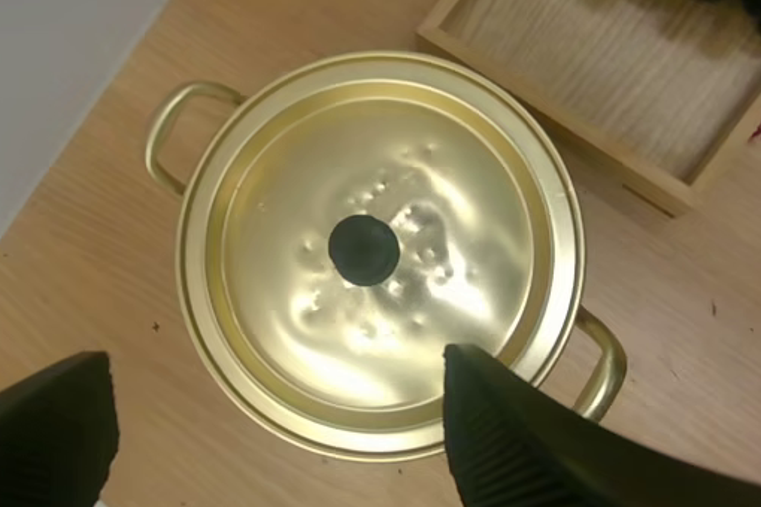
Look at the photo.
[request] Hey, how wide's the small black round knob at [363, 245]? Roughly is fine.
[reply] Approximately 26 mm
